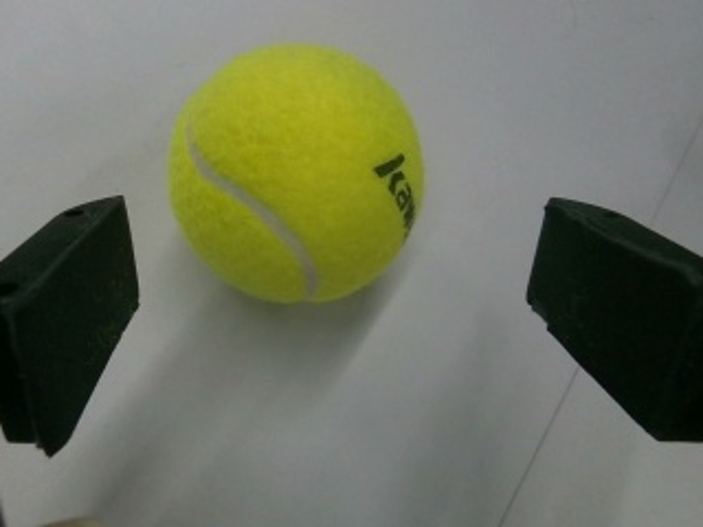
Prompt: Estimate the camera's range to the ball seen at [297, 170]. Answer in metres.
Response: 0.097

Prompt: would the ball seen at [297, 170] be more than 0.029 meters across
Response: yes

